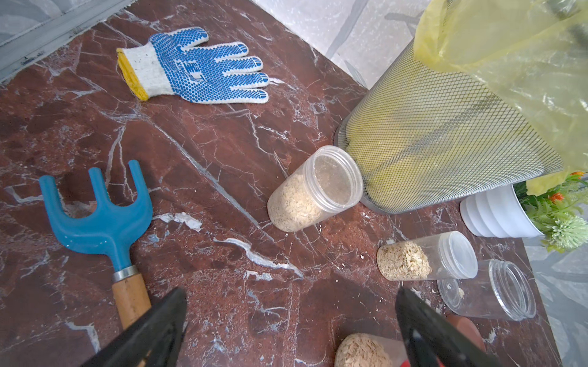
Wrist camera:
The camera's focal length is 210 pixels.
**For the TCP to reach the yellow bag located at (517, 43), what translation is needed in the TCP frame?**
Should be 16.9 centimetres to the right, 10.6 centimetres up and 12.0 centimetres forward.

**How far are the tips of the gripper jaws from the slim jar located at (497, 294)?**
39.7 centimetres.

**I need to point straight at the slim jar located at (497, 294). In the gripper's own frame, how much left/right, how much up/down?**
To line the gripper up with the slim jar located at (497, 294) in its own frame, it should move 31.2 centimetres to the right and 19.7 centimetres down.

